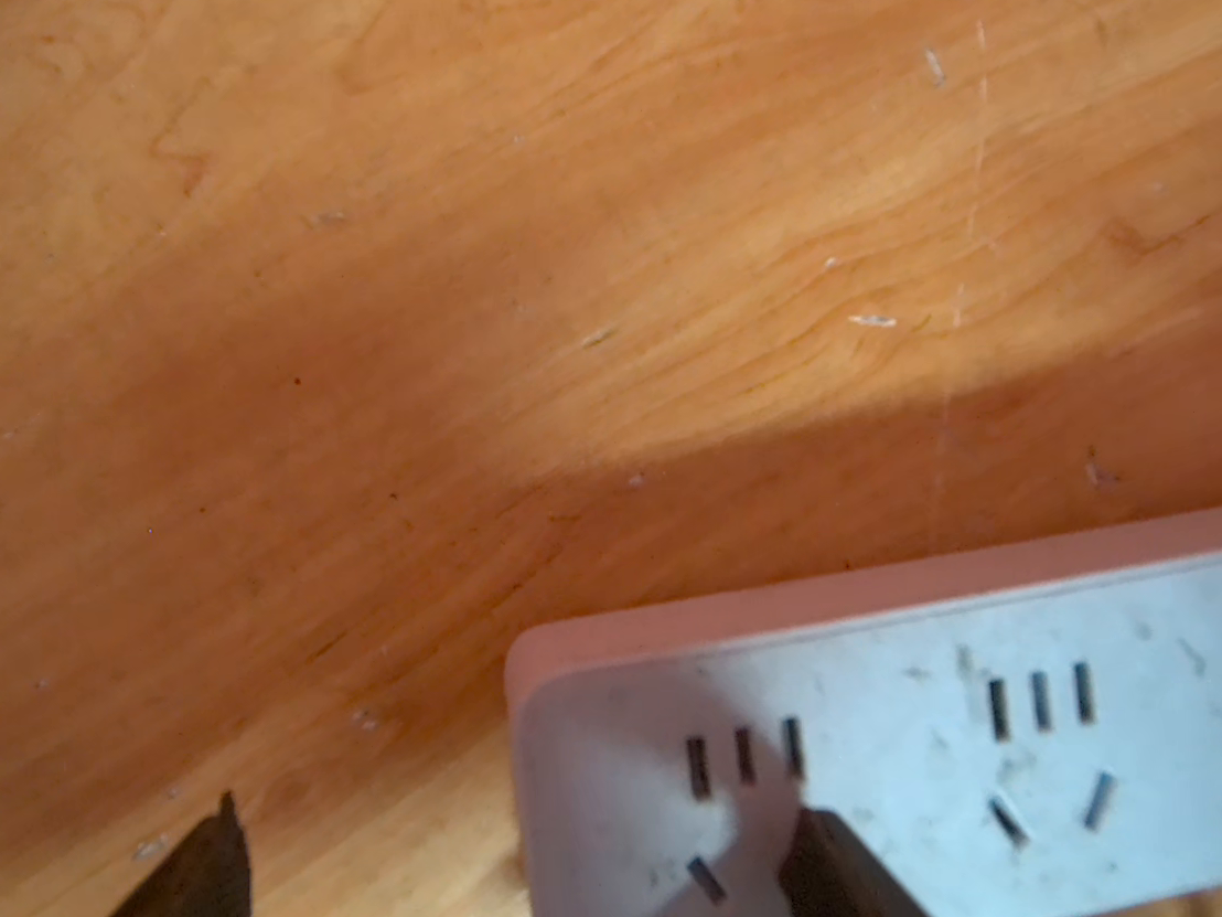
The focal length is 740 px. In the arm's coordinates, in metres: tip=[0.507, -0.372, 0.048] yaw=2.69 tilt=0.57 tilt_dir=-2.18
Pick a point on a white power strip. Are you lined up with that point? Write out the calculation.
White power strip: at (1114, 717)
Going straight down, the gripper lands at: (514, 851)
Gap right in the image ≈ 0.080 m
Gap up in the image ≈ 0.014 m
Image right, in the arm's axes = (cos(yaw), sin(yaw)) = (cos(2.69), sin(2.69)) = (-0.900, 0.436)
Image up, in the arm's axes = (-sin(yaw), cos(yaw)) = (-0.436, -0.900)
Move = gap right × image right + gap up × image up = 0.080 × (-0.900, 0.436) + 0.014 × (-0.436, -0.900) = (-0.078, 0.022) m
Target = tip + move = (0.507, -0.372) + (-0.078, 0.022) = (0.429, -0.350) m
Distance to move = √((-0.078)² + 0.022²) = 0.081 m
Lined up (within 0.02 m)? 0.081 ≥ 0.02, so no
